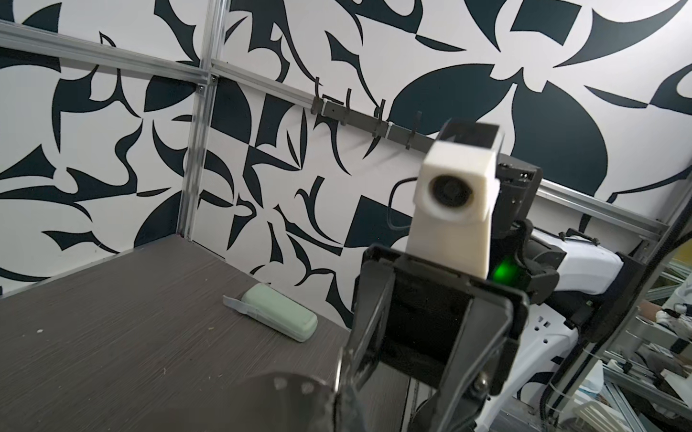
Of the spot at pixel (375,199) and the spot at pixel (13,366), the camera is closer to the spot at pixel (13,366).
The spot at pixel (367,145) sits seventy-four centimetres from the camera.
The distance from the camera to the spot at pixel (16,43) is forty-five centimetres.
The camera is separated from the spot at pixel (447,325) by nineteen centimetres.
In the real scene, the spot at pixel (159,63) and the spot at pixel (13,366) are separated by fifty-seven centimetres, point to point.
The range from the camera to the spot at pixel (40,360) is forty-seven centimetres.
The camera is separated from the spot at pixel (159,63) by sixty-eight centimetres.
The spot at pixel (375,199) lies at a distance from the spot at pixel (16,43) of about sixty-six centimetres.
